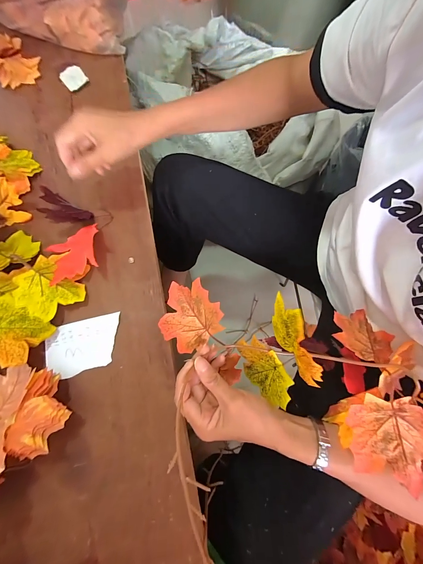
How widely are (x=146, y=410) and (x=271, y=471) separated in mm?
177

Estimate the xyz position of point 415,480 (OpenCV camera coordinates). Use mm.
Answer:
(190, 185, 233)

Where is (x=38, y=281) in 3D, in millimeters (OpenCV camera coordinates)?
(-230, -1, 333)

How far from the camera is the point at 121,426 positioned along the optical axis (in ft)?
0.97

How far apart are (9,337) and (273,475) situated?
36.3cm

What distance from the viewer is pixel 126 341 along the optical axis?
0.32m

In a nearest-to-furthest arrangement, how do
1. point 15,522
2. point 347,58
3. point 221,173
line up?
point 347,58
point 15,522
point 221,173

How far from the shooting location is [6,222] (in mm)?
391

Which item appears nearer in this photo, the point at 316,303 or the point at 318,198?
the point at 318,198

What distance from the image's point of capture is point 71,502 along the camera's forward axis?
273 millimetres

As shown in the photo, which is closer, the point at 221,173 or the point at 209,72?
the point at 221,173

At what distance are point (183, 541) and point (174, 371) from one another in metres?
0.17

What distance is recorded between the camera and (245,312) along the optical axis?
79.3cm

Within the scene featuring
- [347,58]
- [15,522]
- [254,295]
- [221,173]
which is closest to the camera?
[347,58]

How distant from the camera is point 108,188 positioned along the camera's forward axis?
1.301ft

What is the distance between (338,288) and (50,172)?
503 mm

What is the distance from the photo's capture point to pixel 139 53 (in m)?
0.64

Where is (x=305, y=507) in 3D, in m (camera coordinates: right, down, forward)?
(0.103, 0.249, 0.275)

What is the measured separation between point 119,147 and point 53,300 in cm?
21.7

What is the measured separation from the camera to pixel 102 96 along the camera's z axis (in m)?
0.49

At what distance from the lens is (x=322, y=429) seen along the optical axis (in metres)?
0.28

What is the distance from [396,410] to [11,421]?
0.41 metres

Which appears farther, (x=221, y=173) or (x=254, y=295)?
(x=254, y=295)
